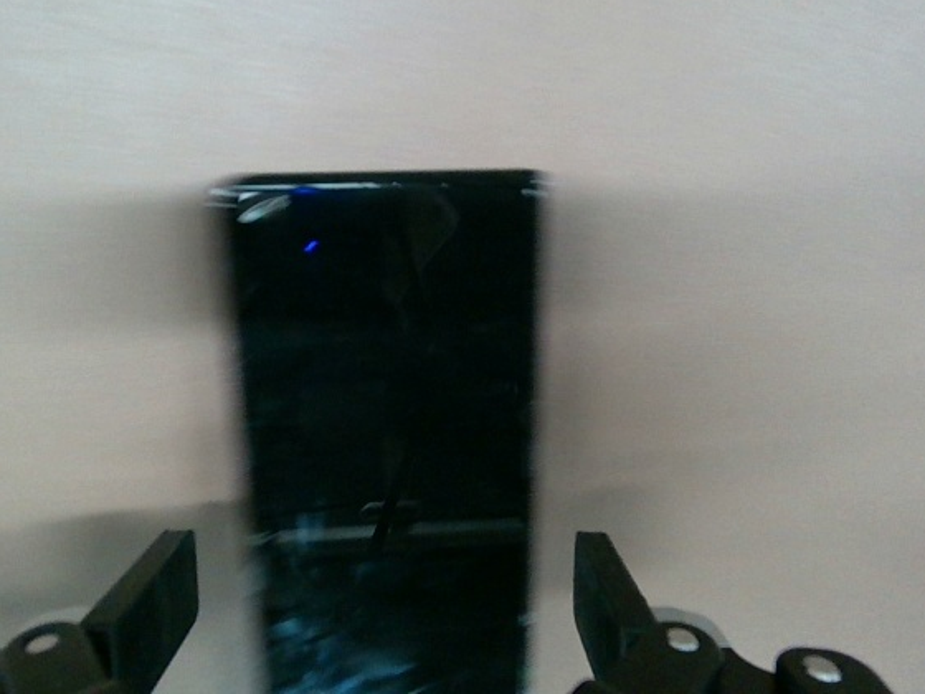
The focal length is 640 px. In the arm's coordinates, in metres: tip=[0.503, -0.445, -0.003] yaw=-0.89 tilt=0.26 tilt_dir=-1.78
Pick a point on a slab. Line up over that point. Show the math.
Slab: at (384, 399)
Spot straight below the gripper: (386, 546)
Error right in the image: about 0.000 m
Error up in the image: about 0.044 m
Image right, in the arm's axes = (cos(yaw), sin(yaw)) = (cos(-0.89), sin(-0.89)) = (0.629, -0.777)
Image up, in the arm's axes = (-sin(yaw), cos(yaw)) = (0.777, 0.629)
Move = error right * image right + error up * image up = 0.000 * (0.629, -0.777) + 0.044 * (0.777, 0.629) = (0.034, 0.028) m
Target = tip + move = (0.503, -0.445) + (0.034, 0.028) = (0.537, -0.417) m
Distance to move = sqrt(0.034^2 + 0.028^2) = 0.044 m
Lined up before the move (within 0.02 m)? 0.044 >= 0.02, so no
